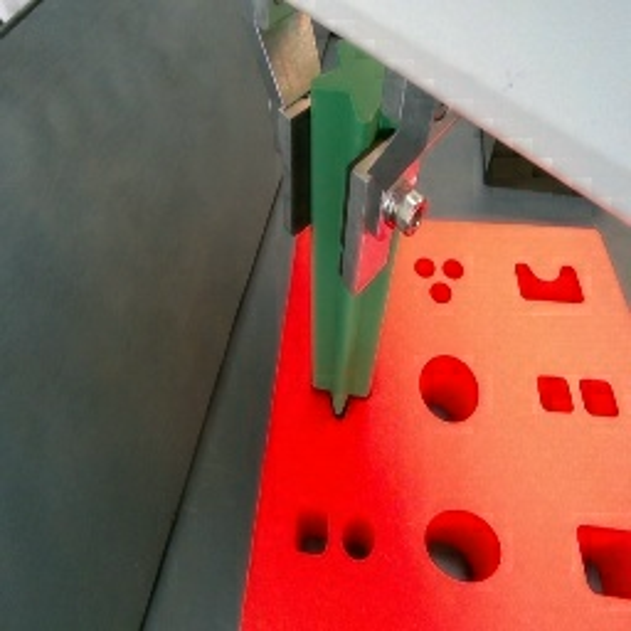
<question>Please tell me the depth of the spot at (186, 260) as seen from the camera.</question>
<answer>Roughly 30 centimeters.</answer>
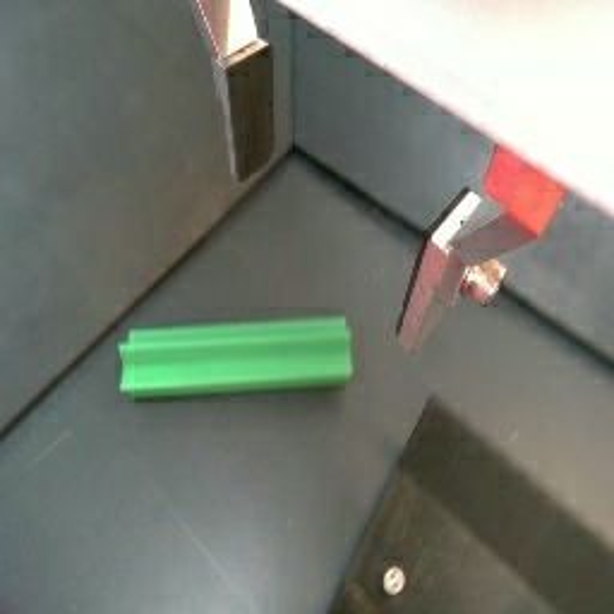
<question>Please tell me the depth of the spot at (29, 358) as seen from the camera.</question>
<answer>Roughly 25 centimeters.</answer>
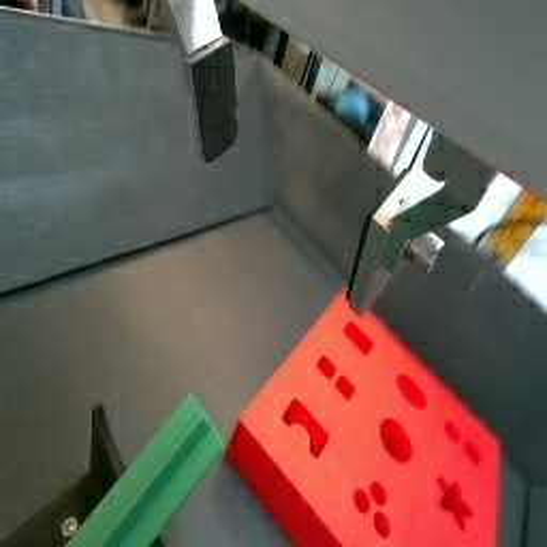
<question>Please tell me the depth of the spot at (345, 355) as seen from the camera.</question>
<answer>Roughly 38 centimeters.</answer>
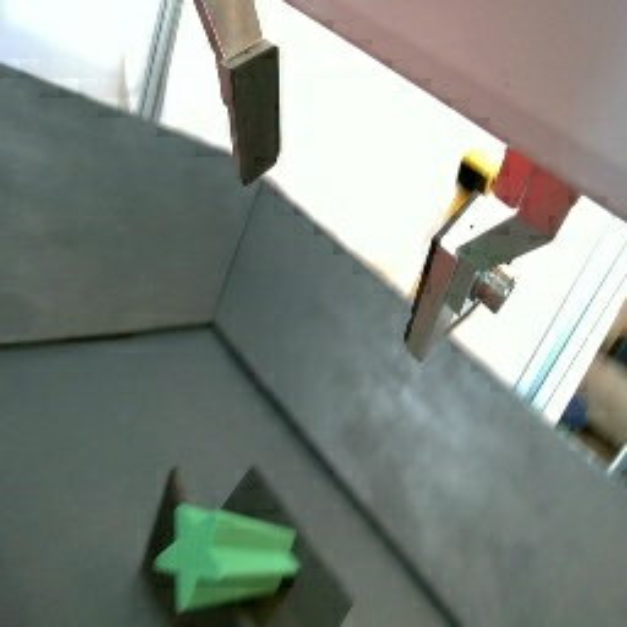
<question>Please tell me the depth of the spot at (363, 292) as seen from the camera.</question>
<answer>Roughly 54 centimeters.</answer>
